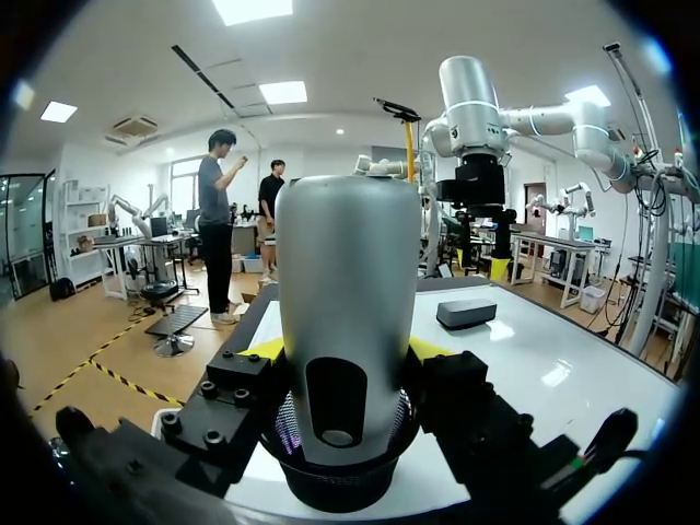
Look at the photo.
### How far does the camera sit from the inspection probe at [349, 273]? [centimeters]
Somewhere near 7.3 cm.

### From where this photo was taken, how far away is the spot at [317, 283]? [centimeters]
Estimated at 7.4 cm.

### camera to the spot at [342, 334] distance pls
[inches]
About 3.0 in.

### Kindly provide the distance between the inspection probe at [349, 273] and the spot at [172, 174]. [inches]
About 260.5 in.

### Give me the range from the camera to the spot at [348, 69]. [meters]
Close to 2.051 m.

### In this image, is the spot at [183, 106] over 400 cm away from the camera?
No

